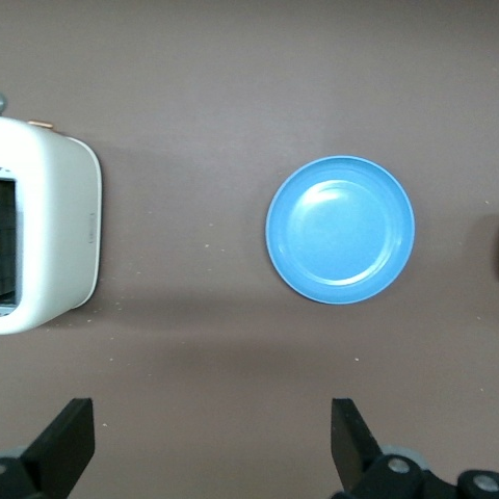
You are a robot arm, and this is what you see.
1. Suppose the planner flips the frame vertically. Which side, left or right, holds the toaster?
left
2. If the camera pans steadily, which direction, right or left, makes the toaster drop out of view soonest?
right
